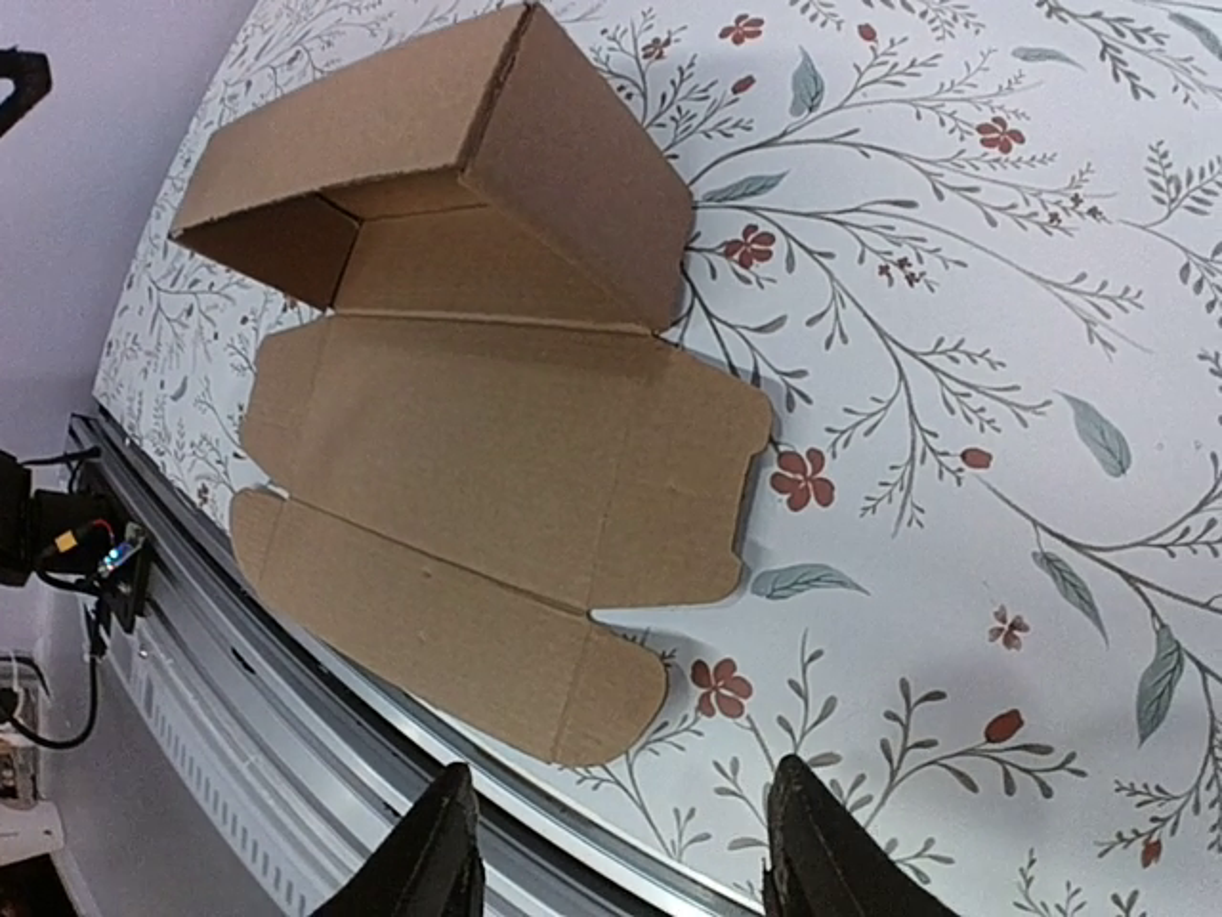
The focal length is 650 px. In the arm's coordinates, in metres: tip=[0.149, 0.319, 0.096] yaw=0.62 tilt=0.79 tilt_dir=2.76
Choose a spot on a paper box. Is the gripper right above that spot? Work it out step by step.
Paper box: pixel (478, 440)
Where the gripper would land: (772, 698)
Error right in the picture ≈ -0.100 m
Error up in the picture ≈ 0.086 m
Picture right, in the arm's axes = (cos(yaw), sin(yaw)) = (cos(0.62), sin(0.62)) = (0.814, 0.581)
Picture up, in the arm's axes = (-sin(yaw), cos(yaw)) = (-0.581, 0.814)
Move = error right × picture right + error up × picture up = -0.100 × (0.814, 0.581) + 0.086 × (-0.581, 0.814) = (-0.131, 0.012) m
New position = tip + move = (0.149, 0.319) + (-0.131, 0.012) = (0.018, 0.331) m
Length of the move = √((-0.131)² + 0.012²) = 0.132 m
Lined up (within 0.02 m)? 0.132 ≥ 0.02, so no
